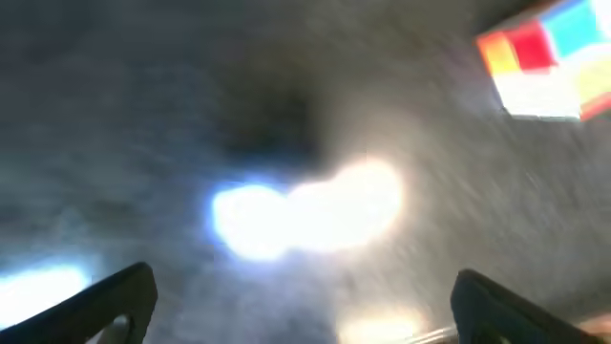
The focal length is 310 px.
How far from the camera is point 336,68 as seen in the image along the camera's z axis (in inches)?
7.54

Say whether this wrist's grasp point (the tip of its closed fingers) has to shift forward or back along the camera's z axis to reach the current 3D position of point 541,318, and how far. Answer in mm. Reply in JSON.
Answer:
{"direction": "back", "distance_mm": 34}

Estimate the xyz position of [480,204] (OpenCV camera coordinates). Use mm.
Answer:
(122, 20, 214)

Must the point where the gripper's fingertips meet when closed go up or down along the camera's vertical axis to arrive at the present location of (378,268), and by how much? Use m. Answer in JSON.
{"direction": "down", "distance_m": 0.035}

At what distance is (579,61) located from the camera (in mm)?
151

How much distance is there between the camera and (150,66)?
18.5 cm

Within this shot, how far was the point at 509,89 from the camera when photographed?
7.45 inches

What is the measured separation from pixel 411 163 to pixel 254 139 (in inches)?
4.09

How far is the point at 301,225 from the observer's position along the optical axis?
0.689 feet

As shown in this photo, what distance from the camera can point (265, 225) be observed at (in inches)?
8.22

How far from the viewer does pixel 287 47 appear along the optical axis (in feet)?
0.615

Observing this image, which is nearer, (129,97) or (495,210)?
(129,97)

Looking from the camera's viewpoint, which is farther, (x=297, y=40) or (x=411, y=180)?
(x=411, y=180)

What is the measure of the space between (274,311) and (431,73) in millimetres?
191

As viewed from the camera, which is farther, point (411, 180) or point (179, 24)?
point (411, 180)

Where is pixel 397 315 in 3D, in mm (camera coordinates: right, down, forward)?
(69, 103, 227)

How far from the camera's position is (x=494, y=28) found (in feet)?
0.629

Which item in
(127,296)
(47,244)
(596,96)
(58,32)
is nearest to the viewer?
(127,296)

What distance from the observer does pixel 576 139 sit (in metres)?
0.209

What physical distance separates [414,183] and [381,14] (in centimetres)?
10.8

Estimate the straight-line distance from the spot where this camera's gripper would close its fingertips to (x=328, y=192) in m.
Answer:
0.110

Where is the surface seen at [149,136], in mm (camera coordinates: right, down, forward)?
(-96, -24, 193)

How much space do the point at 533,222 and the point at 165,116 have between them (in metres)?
0.257

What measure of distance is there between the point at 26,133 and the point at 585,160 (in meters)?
0.362

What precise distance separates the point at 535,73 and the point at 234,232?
0.198 metres

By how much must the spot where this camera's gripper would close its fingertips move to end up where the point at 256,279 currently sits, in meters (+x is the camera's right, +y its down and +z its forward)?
(-0.033, 0.042, 0.116)

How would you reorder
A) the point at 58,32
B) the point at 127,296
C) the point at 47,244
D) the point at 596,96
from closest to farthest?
the point at 127,296, the point at 596,96, the point at 58,32, the point at 47,244
